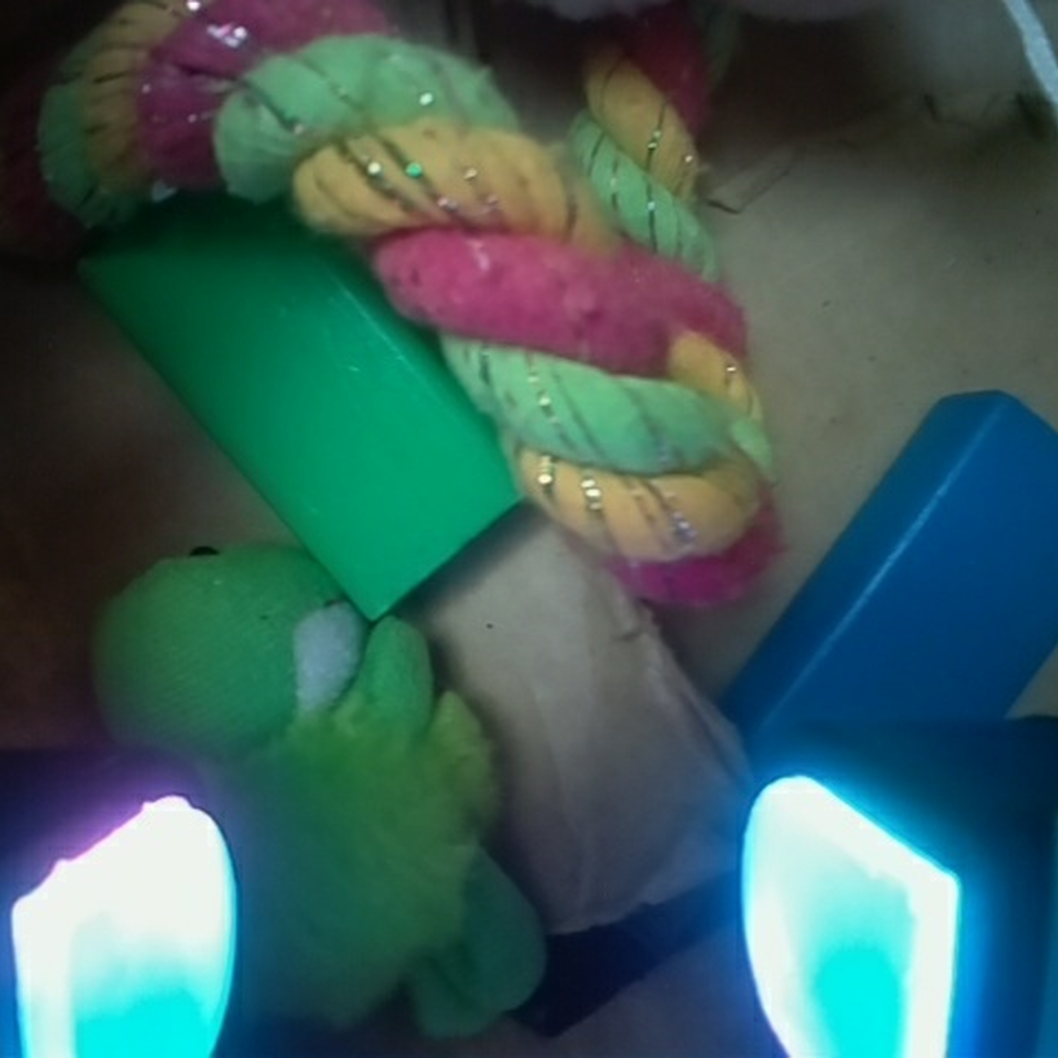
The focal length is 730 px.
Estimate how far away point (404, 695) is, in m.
0.090
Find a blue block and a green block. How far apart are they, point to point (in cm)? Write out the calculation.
Blue block: at (990, 530), depth: about 9.5 cm
Green block: at (329, 397), depth: about 9.2 cm
Gap across the image: about 9.1 cm
Depth gap = 9.5 - 9.2 = 0.3 cm
Straight-line distance = sqrt(gap across the image^2 + depth gap^2) = sqrt(9.1^2 + 0.3^2) = 9.1 cm
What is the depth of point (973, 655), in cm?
9.7
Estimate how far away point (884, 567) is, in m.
0.097
